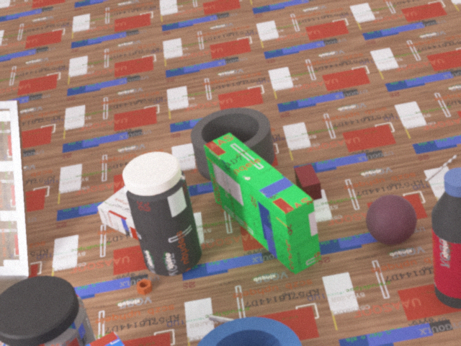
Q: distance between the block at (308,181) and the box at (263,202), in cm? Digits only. 12.4
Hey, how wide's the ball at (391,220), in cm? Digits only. 5.5
